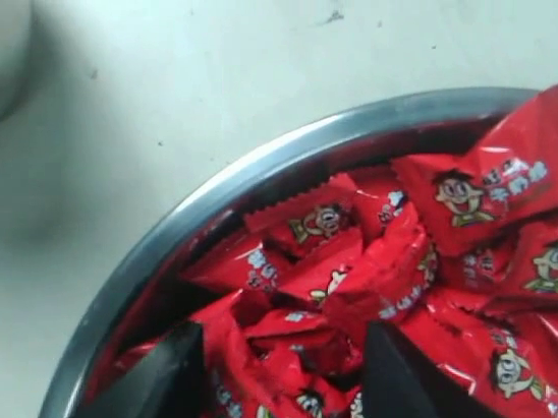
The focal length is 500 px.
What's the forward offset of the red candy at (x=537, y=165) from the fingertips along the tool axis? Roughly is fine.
1 centimetre
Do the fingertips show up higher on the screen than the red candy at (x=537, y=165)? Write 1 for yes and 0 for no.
0
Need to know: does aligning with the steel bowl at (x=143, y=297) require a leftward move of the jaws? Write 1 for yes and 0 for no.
1
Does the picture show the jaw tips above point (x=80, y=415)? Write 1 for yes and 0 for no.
1
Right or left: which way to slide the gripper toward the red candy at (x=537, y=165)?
right
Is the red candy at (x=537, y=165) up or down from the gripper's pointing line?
up
